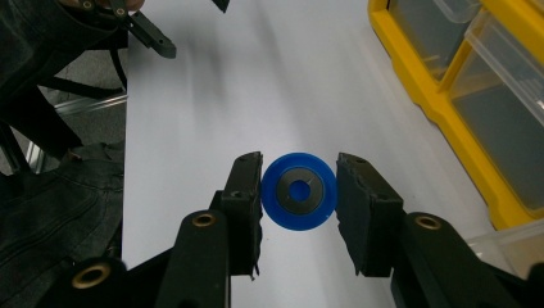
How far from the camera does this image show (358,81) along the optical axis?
0.29 m

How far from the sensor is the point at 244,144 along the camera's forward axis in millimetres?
277

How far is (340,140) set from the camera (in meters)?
0.26

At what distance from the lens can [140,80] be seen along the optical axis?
34.1 centimetres

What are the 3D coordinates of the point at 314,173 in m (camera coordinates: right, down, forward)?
(0.014, 0.006, 0.089)

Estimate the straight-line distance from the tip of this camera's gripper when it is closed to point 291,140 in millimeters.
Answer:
159

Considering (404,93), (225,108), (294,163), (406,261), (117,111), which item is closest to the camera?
(406,261)

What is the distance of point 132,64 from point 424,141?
34.9 centimetres

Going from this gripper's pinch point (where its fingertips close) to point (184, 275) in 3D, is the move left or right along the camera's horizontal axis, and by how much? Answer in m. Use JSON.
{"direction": "left", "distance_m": 0.025}

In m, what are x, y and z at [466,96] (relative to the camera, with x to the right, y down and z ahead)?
(0.150, -0.045, 0.212)

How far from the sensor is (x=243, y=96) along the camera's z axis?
30.4 cm

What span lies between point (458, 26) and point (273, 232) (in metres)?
0.21

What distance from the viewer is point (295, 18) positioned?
346mm

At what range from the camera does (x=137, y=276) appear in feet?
0.20

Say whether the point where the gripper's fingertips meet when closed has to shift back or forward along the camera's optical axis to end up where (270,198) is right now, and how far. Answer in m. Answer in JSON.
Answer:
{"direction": "back", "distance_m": 0.024}

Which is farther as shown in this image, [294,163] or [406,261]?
[294,163]

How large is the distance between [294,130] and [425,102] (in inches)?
4.68

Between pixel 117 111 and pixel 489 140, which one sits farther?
pixel 117 111

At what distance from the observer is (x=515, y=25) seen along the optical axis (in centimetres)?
15.0

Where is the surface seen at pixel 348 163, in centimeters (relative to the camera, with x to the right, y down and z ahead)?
(2.6, 0.3, 9.2)

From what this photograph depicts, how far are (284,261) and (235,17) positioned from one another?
1.012ft

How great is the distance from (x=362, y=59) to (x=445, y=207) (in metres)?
0.17

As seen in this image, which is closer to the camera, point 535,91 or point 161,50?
point 535,91

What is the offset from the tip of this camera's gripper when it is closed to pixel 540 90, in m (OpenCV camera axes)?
(0.131, -0.042, 0.032)

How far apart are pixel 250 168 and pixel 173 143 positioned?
224 mm

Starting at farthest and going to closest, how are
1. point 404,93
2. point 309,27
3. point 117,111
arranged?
point 117,111 → point 309,27 → point 404,93

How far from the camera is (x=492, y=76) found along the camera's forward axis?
0.595ft
